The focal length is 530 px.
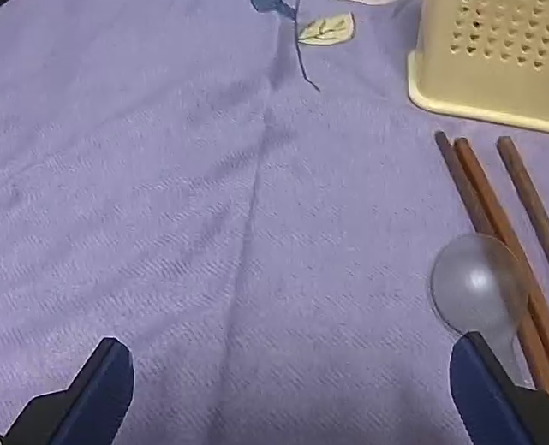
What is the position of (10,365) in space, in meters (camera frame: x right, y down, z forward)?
(-0.090, 0.050, 0.159)

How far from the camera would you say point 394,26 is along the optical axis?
0.322 metres

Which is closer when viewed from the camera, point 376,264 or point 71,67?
point 376,264

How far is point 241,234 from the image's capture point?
0.660 feet

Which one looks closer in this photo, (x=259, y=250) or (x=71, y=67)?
(x=259, y=250)

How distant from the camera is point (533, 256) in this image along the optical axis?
196mm

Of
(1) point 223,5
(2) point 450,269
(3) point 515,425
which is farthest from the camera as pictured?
(1) point 223,5

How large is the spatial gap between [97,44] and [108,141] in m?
0.102

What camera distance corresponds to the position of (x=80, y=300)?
17.8 centimetres

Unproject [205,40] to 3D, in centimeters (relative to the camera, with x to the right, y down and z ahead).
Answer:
(-4.2, -10.9, 30.0)

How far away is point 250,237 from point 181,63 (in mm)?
133

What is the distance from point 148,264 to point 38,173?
79mm

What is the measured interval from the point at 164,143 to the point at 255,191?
0.052m

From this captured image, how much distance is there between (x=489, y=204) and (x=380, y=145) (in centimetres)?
5.8

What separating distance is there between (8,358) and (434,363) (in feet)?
0.475

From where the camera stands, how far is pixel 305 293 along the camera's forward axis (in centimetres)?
18.4

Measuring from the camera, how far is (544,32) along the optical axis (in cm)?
21.5

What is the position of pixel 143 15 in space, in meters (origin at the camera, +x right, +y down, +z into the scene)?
(-0.089, -0.137, 0.325)

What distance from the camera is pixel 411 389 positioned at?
159 millimetres

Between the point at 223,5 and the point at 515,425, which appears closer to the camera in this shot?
the point at 515,425

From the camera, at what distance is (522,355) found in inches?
6.55

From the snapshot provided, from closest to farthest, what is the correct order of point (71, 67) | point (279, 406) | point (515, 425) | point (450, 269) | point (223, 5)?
1. point (515, 425)
2. point (279, 406)
3. point (450, 269)
4. point (71, 67)
5. point (223, 5)

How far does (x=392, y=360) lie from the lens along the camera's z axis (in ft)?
0.545
